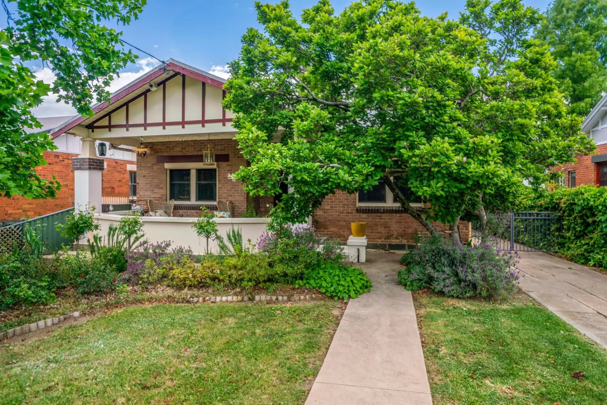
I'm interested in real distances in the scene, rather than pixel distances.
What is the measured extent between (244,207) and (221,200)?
0.77 m

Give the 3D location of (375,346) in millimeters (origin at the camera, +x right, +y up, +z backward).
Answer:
(829, -1651, -3957)

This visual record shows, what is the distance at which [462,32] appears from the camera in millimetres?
6074

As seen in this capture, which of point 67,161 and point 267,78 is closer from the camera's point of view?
point 267,78

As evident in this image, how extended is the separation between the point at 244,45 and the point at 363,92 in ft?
9.57

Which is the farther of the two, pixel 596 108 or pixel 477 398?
pixel 596 108

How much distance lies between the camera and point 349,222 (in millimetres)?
10117

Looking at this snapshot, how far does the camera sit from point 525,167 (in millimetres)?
6512

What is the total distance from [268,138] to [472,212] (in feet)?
14.3

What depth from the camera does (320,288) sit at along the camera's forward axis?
232 inches

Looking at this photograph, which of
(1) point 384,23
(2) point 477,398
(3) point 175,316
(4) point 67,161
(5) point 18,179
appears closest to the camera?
(2) point 477,398

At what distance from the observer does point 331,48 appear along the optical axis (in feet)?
20.4

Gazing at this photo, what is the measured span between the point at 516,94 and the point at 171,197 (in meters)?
10.5

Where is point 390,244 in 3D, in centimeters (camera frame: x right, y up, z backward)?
(252, -123, -998)

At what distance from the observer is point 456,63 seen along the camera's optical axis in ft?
18.2

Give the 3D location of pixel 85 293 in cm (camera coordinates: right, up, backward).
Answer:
(-360, -150, -568)

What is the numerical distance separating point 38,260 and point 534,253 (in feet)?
40.9

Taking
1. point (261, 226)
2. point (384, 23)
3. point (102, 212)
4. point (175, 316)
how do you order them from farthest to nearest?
point (102, 212) > point (261, 226) > point (384, 23) > point (175, 316)

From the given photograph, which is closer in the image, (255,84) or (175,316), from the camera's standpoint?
(175,316)

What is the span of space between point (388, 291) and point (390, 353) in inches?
93.1

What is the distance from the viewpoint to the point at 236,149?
36.8 ft

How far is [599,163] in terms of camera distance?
1373 centimetres

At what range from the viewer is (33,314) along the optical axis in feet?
15.8
